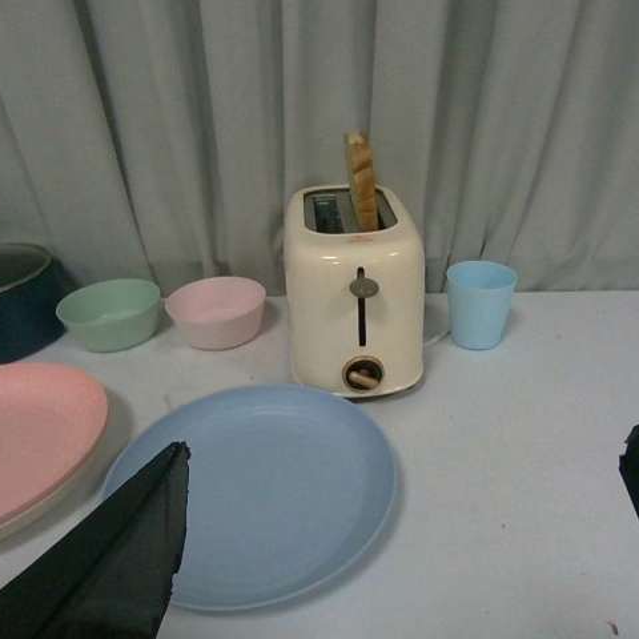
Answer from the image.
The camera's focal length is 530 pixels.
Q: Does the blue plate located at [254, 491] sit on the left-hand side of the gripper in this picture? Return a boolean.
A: True
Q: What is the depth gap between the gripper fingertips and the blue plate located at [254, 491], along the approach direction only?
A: 22.7 centimeters.
